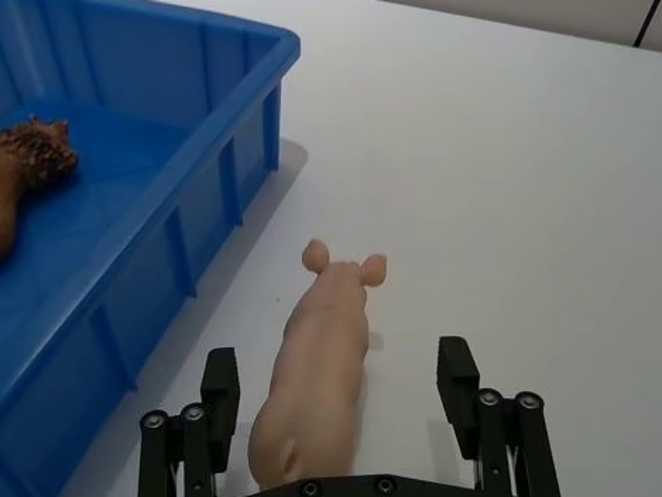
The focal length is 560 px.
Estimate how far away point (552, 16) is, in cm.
45.5
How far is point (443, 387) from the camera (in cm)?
16.6
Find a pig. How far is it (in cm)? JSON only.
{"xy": [312, 404], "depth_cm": 15.5}
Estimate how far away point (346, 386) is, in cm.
16.5
